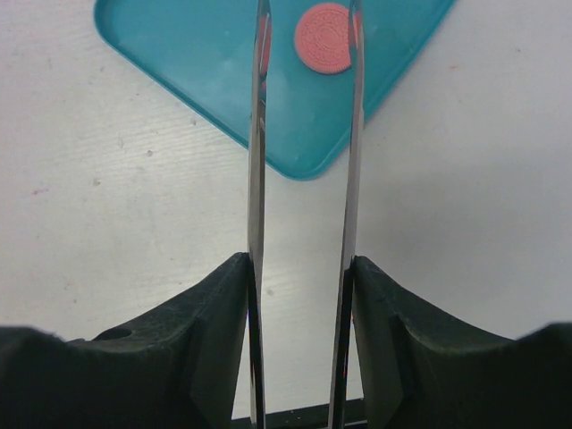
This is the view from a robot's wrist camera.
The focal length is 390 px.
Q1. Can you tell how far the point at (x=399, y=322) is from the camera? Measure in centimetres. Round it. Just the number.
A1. 8

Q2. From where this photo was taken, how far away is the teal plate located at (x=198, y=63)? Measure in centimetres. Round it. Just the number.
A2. 26

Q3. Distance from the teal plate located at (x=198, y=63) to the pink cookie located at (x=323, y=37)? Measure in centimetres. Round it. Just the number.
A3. 9

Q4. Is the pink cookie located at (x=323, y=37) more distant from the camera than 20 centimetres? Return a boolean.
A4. true

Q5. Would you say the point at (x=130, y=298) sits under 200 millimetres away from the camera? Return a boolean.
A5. false

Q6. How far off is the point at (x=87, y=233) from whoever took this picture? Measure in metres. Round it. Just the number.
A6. 0.28

